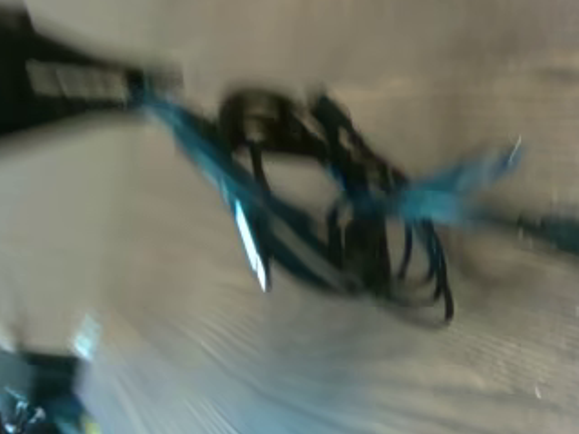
Which is farther away in this picture, the point at (276,280) or the point at (478,418)?
Answer: In this photo, of the point at (276,280) and the point at (478,418), the more distant one is the point at (276,280).
Find which of the point at (184,322) and the point at (57,244) lies farther from the camera.
Answer: Of the point at (184,322) and the point at (57,244), the more distant from the viewpoint is the point at (57,244).
Camera-wise, the point at (176,258) or the point at (356,29), which is closer?
Answer: Comparing the point at (176,258) and the point at (356,29), the smaller distance from the camera belongs to the point at (356,29).
Give me the direct distance from the point at (478,418) to the point at (57,244).
Answer: The point at (478,418) and the point at (57,244) sit about 0.698 meters from each other.
Along the viewing direction, how far away is the point at (215,220)?
Answer: The z-distance from the camera to the point at (215,220) is 0.592 meters.
